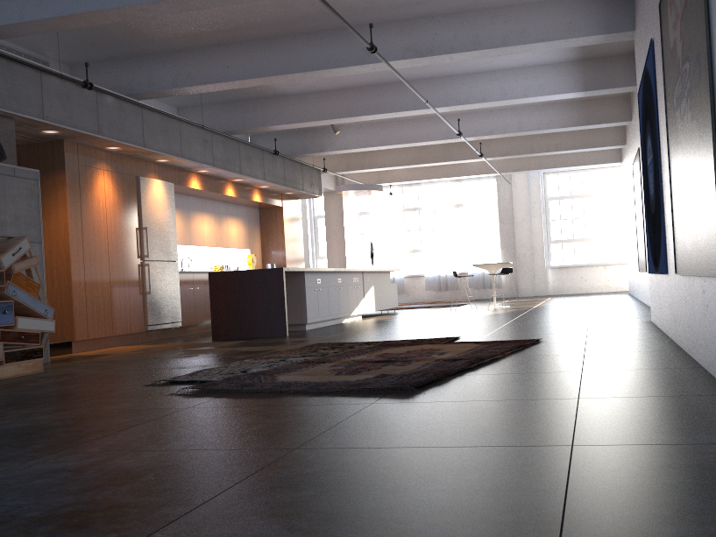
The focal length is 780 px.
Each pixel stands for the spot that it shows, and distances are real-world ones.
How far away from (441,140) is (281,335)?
6460 mm

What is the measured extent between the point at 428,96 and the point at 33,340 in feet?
24.5

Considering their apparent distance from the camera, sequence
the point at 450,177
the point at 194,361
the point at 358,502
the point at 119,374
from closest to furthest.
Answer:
the point at 358,502 → the point at 119,374 → the point at 194,361 → the point at 450,177

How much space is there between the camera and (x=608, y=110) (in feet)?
47.9

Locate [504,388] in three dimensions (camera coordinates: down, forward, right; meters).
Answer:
(0.69, 4.43, 0.85)

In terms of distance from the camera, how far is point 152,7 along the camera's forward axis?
7763mm

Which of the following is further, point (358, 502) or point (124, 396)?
point (124, 396)

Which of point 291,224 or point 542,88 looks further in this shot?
point 291,224

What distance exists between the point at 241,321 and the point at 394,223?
13934 millimetres

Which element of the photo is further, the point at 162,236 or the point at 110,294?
the point at 162,236

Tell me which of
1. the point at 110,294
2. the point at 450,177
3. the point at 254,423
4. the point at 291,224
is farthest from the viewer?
the point at 450,177

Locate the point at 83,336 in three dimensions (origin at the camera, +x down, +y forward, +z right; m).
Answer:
(0.88, 10.29, -3.51)

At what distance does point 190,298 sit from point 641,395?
10001 millimetres

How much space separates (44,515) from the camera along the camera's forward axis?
245 centimetres

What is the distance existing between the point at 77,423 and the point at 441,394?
6.45 feet

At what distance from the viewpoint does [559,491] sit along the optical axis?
88.5 inches

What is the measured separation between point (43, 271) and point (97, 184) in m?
2.19

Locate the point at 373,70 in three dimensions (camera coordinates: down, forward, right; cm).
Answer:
(-261, 1029, 21)

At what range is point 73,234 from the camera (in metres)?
10.2

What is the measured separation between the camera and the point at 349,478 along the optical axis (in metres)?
2.61

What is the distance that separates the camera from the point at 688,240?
197 inches

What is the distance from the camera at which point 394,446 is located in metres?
3.07

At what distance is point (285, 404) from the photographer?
4423 mm
